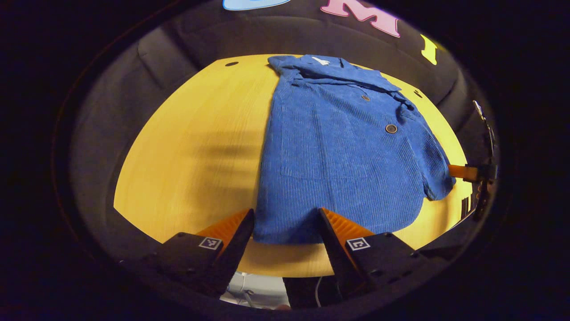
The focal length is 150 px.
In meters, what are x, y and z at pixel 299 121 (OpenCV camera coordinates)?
(0.024, -0.076, 0.219)

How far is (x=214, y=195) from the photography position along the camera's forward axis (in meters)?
0.166

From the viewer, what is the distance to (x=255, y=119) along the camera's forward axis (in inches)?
9.08

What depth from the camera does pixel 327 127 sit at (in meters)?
0.215

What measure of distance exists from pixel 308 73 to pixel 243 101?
0.603 feet

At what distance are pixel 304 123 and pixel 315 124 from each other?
19 millimetres

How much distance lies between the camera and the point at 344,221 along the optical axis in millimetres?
108

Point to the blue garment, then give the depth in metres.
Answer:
[343, 147], 0.195 metres

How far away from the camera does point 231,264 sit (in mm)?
69

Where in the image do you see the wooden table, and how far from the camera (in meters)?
(195, 147), 0.204 meters

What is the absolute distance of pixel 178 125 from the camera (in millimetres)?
235

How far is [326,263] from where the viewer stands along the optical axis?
12.2cm

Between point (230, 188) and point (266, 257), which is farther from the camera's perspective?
point (230, 188)

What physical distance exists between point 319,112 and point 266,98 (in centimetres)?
11.3

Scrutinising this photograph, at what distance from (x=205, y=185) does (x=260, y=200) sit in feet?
0.273

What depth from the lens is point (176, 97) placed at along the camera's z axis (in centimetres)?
30.2

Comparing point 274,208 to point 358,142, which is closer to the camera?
point 274,208

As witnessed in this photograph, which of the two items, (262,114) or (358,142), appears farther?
(262,114)

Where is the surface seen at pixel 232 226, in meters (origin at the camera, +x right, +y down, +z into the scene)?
(-0.043, 0.059, 0.103)
